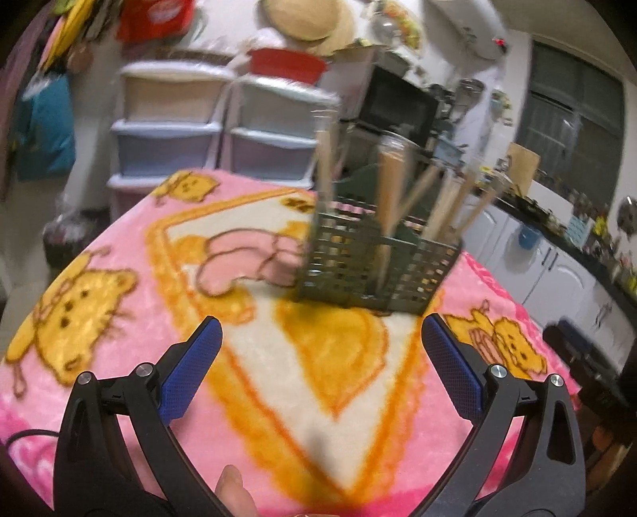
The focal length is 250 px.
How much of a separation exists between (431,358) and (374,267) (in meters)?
0.173

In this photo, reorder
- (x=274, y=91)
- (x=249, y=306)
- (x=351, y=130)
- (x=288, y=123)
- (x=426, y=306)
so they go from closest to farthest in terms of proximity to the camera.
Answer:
1. (x=249, y=306)
2. (x=426, y=306)
3. (x=274, y=91)
4. (x=288, y=123)
5. (x=351, y=130)

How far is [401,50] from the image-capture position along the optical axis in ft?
3.549

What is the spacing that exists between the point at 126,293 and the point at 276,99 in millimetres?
668

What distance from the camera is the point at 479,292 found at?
0.377 metres

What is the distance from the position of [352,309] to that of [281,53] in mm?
762

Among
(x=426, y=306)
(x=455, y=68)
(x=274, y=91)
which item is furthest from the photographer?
(x=455, y=68)

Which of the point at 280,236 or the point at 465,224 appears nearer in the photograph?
the point at 465,224

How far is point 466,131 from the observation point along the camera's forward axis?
1607 millimetres

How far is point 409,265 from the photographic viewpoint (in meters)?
0.263

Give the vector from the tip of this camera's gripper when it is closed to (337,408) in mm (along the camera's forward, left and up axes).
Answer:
(39, -16, -91)

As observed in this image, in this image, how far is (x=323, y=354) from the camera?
21.6 centimetres

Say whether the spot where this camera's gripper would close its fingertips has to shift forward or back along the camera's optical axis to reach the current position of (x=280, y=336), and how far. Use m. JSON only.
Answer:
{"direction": "forward", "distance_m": 0.092}

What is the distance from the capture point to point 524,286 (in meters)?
1.212

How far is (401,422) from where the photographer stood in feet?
0.540

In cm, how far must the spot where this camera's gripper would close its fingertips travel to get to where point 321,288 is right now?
14.2

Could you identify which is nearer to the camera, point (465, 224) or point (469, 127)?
point (465, 224)

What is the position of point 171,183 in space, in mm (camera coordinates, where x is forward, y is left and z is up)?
(465, 329, 158)

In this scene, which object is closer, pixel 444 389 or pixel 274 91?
pixel 444 389

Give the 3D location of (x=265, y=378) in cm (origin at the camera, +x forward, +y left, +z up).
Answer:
(17.9, 4.3, -10.2)

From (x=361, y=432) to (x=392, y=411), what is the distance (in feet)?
0.123

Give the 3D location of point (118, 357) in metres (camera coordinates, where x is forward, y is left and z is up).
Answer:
(0.140, 0.167, -0.087)

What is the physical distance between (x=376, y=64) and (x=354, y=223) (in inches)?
33.15

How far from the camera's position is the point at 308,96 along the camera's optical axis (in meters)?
0.647

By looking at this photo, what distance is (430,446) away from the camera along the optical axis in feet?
0.470

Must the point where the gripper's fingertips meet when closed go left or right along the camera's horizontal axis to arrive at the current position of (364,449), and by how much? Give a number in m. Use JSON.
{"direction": "right", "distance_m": 0.035}

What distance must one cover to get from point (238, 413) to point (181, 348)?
0.346ft
